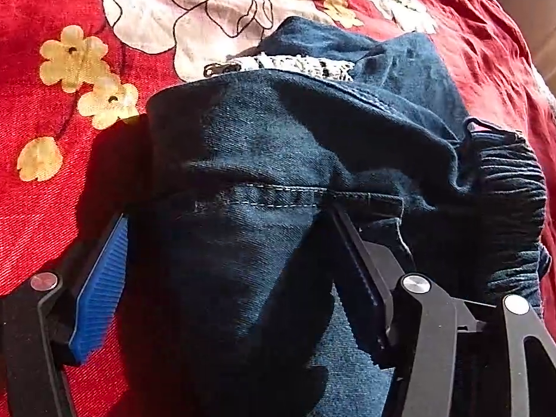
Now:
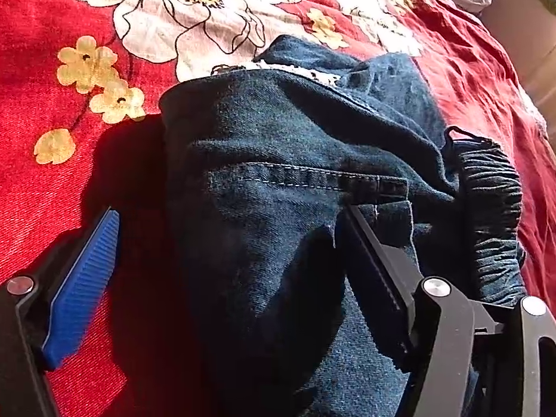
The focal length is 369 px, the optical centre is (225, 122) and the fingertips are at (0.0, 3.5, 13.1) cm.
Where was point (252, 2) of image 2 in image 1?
out of view
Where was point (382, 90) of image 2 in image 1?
[400, 76]
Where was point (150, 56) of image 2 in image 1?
[145, 45]
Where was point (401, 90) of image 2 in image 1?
[420, 76]
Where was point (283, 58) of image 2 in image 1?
[292, 43]
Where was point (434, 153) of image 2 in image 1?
[448, 153]
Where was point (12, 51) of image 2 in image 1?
out of view
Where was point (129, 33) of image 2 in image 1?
[121, 19]
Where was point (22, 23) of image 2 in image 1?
[1, 14]
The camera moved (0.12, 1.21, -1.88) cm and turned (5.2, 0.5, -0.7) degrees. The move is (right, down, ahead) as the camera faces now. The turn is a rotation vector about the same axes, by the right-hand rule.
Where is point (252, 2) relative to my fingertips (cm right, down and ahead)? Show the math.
Match in image 1: out of view, so can't triangulate
Depth ≈ 23.5 cm
Right of the camera ≈ 1.7 cm
Down from the camera ≈ -8.0 cm
Offset = (right, down, depth) - fingertips = (1.7, -8.0, 23.5) - (0.0, 3.5, 13.1) = (1.7, -11.5, 10.4) cm
Is that point where the fingertips would close? no
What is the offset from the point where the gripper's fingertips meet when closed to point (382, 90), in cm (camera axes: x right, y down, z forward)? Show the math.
Match in image 1: (400, 76)
Lens distortion: large, but it has little effect on this depth
Without the rotation = (400, 76) rotated by (-5.2, -0.5, 0.7) degrees = (395, 112)
Parallax in y = 112 - 90 = 22 px
Pixels from centre = 112 - 122 = -10 px
Depth = (focal length · move down - pixels from centre · move ahead) / parallax = (369 · 1.21 - (-10) · (-1.88)) / 22 = (446.49 - 18.8) / 22 = 427.69 / 22 = 19.4 cm
Right of the camera ≈ 8.8 cm
Down from the camera ≈ -1.8 cm
Offset = (right, down, depth) - fingertips = (8.8, -1.8, 19.4) - (0.0, 3.5, 13.1) = (8.8, -5.3, 6.3) cm
Is that point where the fingertips would close? no
